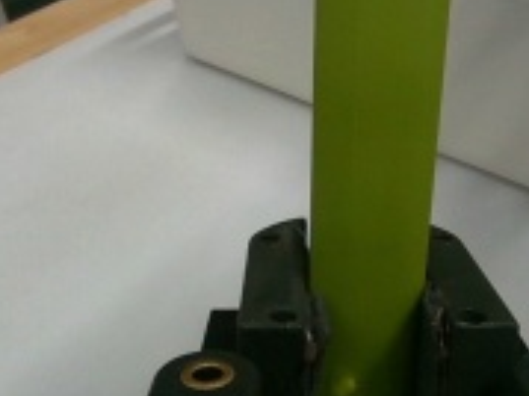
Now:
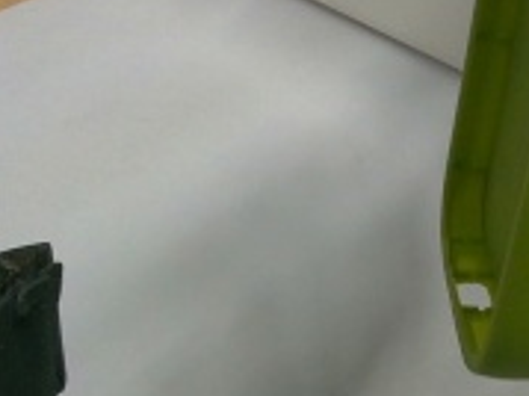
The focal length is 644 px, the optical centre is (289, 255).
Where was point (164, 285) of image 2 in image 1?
[115, 360]
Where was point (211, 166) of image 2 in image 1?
[151, 241]
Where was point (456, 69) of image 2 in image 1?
hidden
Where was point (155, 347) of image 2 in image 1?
out of view
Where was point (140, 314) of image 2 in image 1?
[95, 392]
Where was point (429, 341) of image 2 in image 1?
hidden
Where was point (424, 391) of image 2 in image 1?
out of view
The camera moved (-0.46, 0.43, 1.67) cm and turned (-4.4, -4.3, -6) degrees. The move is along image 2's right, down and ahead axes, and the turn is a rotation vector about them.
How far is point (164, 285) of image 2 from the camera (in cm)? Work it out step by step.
Match in image 1: (115, 360)
Lens distortion: small
Corrected for the turn = (115, 360) rotated by (4.4, 4.3, 6) degrees = (160, 293)
Shift in y = 293 - 285 = 8 px, too small to triangulate
Estimated depth ≈ 23.4 cm
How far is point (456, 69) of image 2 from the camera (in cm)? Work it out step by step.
Match in image 1: hidden, so can't triangulate
Estimated depth ≈ 32.0 cm
